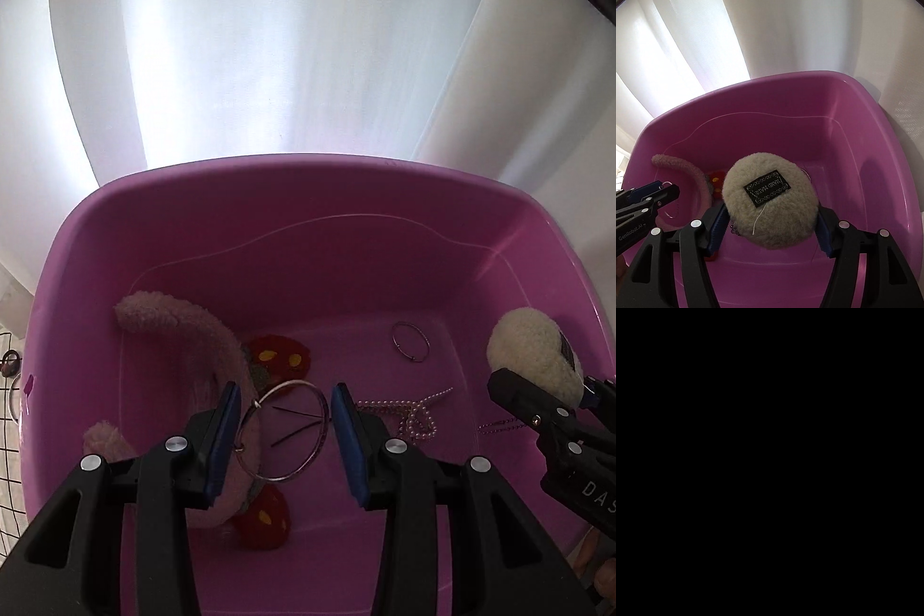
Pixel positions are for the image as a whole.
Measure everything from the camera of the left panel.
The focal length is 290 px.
### Distance of the surface at (141,299) from the lens? [centimetres] Answer in a sentence.
The camera sees the surface at (141,299) at a depth of 14.1 centimeters.

### Not the pixel distance, the real one: how far is the purple plastic tub at pixel (211,223) from the surface at (141,299)? [centimetres] Answer in a sentence.
distance from the purple plastic tub at pixel (211,223) to the surface at (141,299) is roughly 5.9 centimeters

### Give the 3D distance separating the pink fuzzy headband at pixel (196,337) and the surface at (368,332). [centimetres] Answer in a sentence.
In the real scene, the pink fuzzy headband at pixel (196,337) and the surface at (368,332) are separated by 18.0 centimeters, point to point.

### Please tell me the depth of the pink fuzzy headband at pixel (196,337) as seen from the camera. [centimetres] Answer in a sentence.
Along the camera's viewing axis, the pink fuzzy headband at pixel (196,337) is 19.4 centimeters out.

### How distant is the surface at (470,227) from the surface at (290,524)? [centimetres] Answer in a sentence.
The surface at (290,524) and the surface at (470,227) are 29.6 centimeters apart.

### Tell me how far into the scene the purple plastic tub at pixel (211,223) sits, measured from the camera. [centimetres] Answer in a sentence.
The distance from the camera to the purple plastic tub at pixel (211,223) is 15.8 centimeters.

### How far off is the surface at (181,486) from whoever took this picture? [centimetres] Answer in a sentence.
The camera is separated from the surface at (181,486) by 6.0 centimeters.

### How far into the scene is the surface at (470,227), counting from the camera? [centimetres] Answer in a sentence.
The surface at (470,227) appears at a camera distance of 20.9 centimeters.

